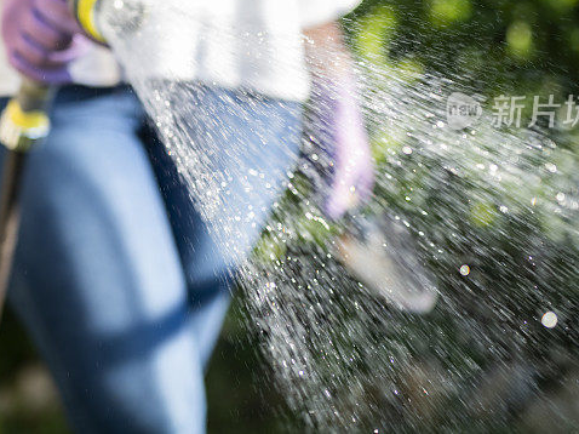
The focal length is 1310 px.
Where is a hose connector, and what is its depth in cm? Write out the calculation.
Position in the image: (24, 118)
Opposite edges: (10, 149), (40, 84)
Apparent size = √((40 - 10)² + (149 - 84)²) = 72 px
Physical size ≈ 6.6 cm
Depth = focal length × physical size / apparent size = 1310 × 6.6 / 72 = 120.1 cm
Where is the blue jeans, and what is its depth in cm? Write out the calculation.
Position in the image: (122, 249)
Opposite edges: (101, 89), (147, 430)
Apparent size = √((147 - 101)² + (430 - 89)²) = 344 px
Physical size ≈ 31.7 cm
Depth = focal length × physical size / apparent size = 1310 × 31.7 / 344 = 120.7 cm
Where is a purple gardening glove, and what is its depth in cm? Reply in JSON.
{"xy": [30, 10], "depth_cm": 116.1}
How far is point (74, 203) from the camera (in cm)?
119.5
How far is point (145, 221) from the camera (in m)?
1.21
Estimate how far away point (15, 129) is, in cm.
120.6
